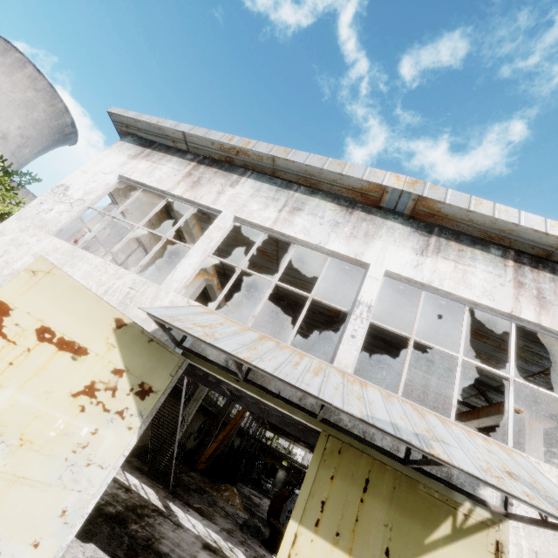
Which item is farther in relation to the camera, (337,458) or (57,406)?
(337,458)

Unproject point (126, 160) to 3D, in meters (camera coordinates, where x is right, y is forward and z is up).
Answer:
(-4.82, 8.84, 3.74)

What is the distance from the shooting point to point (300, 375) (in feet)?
13.0

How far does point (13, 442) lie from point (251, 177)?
747 centimetres

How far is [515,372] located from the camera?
10.5 metres

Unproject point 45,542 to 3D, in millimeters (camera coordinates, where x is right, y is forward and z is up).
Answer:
(-3163, 3783, -3576)

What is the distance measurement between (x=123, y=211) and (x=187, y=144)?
12.0 ft

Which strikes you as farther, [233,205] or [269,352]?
[233,205]

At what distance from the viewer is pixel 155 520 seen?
8.95 m

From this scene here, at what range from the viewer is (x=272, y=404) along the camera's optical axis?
5.06m

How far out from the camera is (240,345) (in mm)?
4223

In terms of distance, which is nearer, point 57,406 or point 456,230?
point 57,406

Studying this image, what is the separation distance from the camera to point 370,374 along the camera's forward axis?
56.4 ft

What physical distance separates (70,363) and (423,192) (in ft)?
26.3

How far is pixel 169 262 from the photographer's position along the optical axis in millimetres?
13969

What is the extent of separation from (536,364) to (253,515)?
17132 millimetres

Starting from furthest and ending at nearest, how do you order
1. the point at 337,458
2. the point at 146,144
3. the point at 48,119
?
the point at 48,119
the point at 146,144
the point at 337,458

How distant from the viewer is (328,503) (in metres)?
4.15

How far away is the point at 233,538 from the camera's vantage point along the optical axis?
11328 mm

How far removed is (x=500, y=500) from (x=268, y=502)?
26904mm

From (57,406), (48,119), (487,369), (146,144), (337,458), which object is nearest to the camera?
(57,406)

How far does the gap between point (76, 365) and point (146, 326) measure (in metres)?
1.71

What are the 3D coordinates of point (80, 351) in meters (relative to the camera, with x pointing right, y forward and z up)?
(-2.92, 4.11, -1.07)
